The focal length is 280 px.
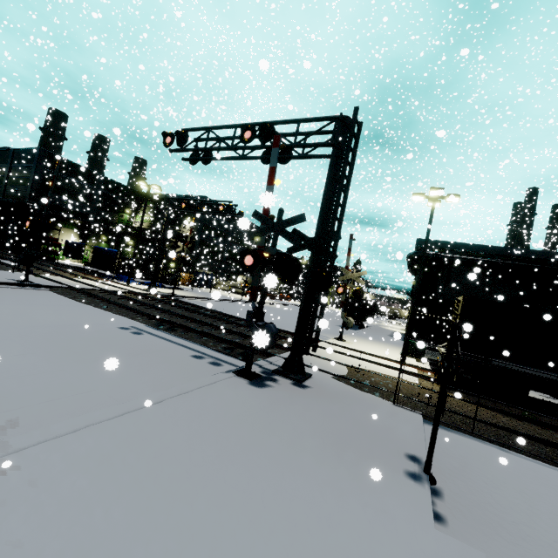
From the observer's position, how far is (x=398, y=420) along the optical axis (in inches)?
289

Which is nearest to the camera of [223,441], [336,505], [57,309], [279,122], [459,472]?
[336,505]

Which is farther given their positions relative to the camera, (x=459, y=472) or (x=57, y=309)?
(x=57, y=309)

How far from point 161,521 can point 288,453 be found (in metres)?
2.30

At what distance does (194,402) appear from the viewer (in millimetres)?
6000

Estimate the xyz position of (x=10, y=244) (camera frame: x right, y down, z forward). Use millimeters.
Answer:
(-38558, -4953, 40125)

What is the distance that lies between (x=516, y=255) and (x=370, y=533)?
3032 centimetres

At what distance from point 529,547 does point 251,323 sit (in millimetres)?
6699

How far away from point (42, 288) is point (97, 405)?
612 inches

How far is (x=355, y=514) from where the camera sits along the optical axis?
3760mm

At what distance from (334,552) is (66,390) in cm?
587

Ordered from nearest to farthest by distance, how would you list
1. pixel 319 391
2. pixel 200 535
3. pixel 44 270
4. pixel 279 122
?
pixel 200 535
pixel 319 391
pixel 279 122
pixel 44 270

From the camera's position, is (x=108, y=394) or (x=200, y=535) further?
(x=108, y=394)

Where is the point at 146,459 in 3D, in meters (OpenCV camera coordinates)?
(-1.89, 2.57, 3.99)

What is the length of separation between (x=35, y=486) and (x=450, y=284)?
32050mm

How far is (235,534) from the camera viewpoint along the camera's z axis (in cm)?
311

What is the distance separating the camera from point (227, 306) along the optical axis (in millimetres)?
28375

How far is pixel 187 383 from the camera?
7391mm

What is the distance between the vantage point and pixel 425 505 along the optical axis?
425 cm

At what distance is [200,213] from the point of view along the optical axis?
24.8 meters

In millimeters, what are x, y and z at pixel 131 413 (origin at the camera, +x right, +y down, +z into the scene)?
(-2679, 2442, 5059)

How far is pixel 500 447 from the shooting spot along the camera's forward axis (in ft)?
24.1

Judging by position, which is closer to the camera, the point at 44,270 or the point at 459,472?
the point at 459,472
